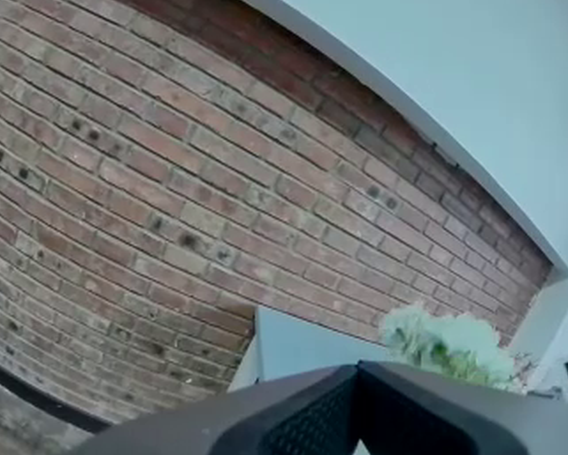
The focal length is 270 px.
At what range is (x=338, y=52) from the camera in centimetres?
56.8

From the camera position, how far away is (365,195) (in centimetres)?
74.9

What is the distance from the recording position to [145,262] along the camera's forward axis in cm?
71.2

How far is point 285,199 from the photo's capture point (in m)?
0.724

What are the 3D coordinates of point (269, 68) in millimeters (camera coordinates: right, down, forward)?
(-52, -410, 648)

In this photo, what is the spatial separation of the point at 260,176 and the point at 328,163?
0.184 m

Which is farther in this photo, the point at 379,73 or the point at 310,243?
the point at 310,243

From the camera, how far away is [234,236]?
2.387 feet

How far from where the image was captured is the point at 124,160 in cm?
65.7

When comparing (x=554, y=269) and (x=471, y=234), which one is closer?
(x=471, y=234)

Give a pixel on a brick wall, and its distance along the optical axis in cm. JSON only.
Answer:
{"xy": [110, 185], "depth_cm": 66.4}

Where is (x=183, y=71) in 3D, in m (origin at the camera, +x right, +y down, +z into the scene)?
(-0.267, -0.384, 0.629)

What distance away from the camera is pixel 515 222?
847mm

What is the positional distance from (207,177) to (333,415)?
67.5cm

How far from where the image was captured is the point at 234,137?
678 mm

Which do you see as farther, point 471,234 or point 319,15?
point 471,234

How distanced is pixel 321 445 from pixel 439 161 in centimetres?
88.8

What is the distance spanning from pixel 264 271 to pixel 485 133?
76.4cm
